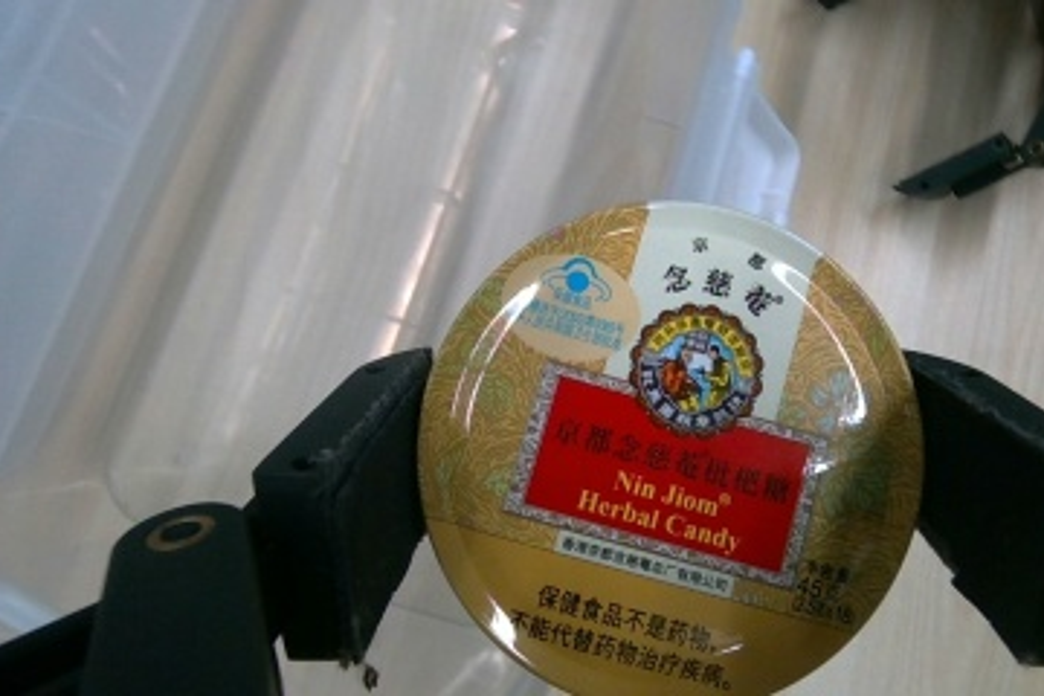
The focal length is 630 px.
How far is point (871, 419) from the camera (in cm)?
8.2
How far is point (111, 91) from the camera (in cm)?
26.3
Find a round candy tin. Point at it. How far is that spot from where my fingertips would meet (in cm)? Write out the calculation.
Where the fingertips would meet: pixel (659, 390), depth ~ 11.4 cm
Round candy tin: pixel (671, 445), depth ~ 8.1 cm
Forward = object depth - fingertip depth = 8.1 - 11.4 = -3.3 cm
Right of the fingertips ~ -0.1 cm
Down from the fingertips ~ 0.5 cm
Straight-line distance = sqrt(forward**2 + right**2 + down**2) = sqrt((-3.3)**2 + (-0.1)**2 + 0.5**2) = 3.3 cm
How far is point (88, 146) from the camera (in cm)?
25.9
